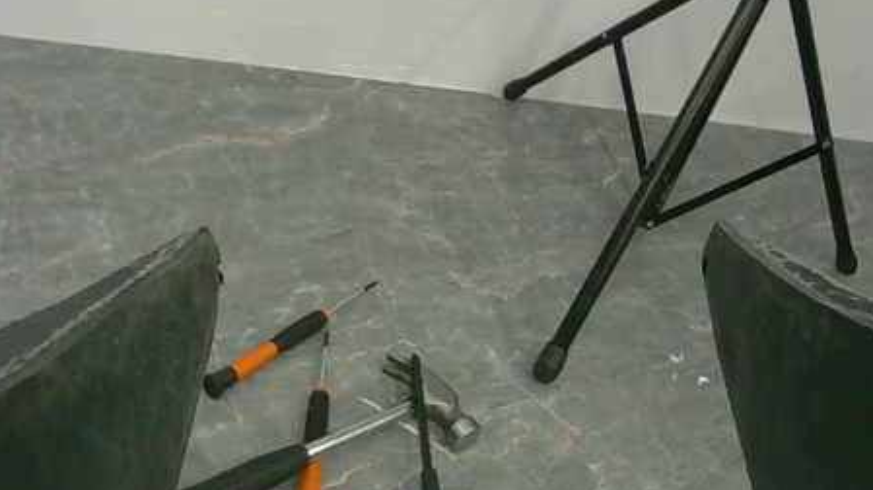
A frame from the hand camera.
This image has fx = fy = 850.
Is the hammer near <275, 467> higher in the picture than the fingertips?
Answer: no
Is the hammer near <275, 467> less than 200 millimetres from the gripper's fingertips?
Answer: no
